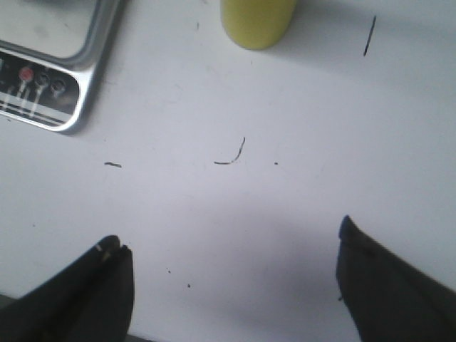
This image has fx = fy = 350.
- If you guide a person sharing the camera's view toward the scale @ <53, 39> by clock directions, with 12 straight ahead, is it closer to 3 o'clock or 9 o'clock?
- 9 o'clock
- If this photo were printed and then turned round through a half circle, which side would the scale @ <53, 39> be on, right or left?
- right
